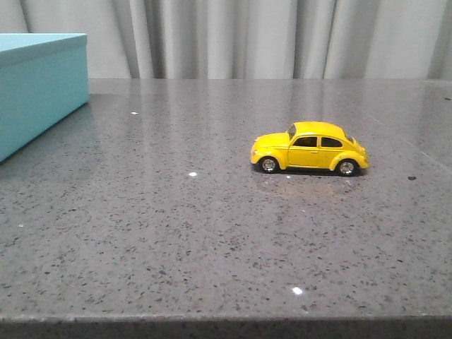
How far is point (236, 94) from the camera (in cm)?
84.7
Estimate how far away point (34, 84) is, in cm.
38.5
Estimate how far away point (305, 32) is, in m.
0.751
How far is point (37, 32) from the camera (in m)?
0.739
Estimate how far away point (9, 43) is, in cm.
53.5
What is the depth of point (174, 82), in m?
0.768
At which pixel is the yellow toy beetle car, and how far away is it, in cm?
(325, 145), 30.4 cm
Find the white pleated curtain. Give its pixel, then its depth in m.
(128, 39), 0.791 m
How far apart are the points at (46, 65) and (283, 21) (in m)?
0.476
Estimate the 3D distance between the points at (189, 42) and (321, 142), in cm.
57.0
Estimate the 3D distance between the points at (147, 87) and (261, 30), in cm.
27.6
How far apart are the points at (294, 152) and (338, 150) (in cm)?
3.9
